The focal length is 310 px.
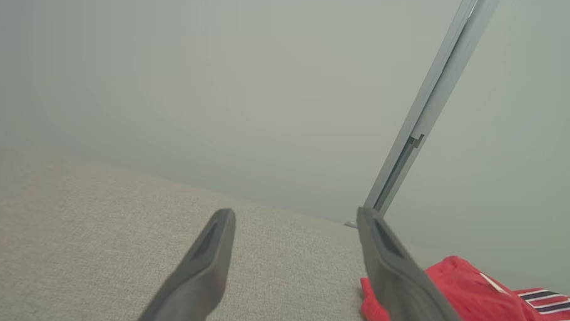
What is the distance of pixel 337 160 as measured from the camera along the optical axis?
727mm

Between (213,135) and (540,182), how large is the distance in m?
0.842

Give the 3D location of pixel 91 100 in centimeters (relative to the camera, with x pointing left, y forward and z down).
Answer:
(38.9, 65.1, -11.9)

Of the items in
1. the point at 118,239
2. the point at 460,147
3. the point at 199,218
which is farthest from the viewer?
the point at 460,147

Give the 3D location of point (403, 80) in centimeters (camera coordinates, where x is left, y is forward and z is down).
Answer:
(-25.5, 67.0, -17.0)

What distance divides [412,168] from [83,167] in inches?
26.39

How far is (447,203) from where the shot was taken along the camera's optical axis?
786mm

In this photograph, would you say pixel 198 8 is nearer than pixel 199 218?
No

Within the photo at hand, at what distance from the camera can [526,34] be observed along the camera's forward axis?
2.126 feet

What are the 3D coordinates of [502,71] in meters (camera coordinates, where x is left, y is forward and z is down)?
(-0.480, 0.674, -0.197)

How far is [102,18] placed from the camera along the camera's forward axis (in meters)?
0.601

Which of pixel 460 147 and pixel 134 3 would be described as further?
pixel 460 147

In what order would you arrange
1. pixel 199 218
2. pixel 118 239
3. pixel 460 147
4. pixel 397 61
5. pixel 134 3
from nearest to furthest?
pixel 118 239 < pixel 199 218 < pixel 134 3 < pixel 397 61 < pixel 460 147

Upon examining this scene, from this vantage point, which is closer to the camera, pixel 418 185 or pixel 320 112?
pixel 320 112

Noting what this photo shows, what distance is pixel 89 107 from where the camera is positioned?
655 mm

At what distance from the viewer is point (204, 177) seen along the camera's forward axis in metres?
0.722

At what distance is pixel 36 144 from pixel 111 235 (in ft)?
1.749

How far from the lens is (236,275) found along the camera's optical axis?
0.287 meters

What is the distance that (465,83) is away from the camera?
0.682 metres

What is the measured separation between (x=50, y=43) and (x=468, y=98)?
0.863 metres

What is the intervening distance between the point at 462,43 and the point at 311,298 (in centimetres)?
63.6

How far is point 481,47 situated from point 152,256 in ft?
2.416

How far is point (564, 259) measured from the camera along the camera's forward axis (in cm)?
86.4
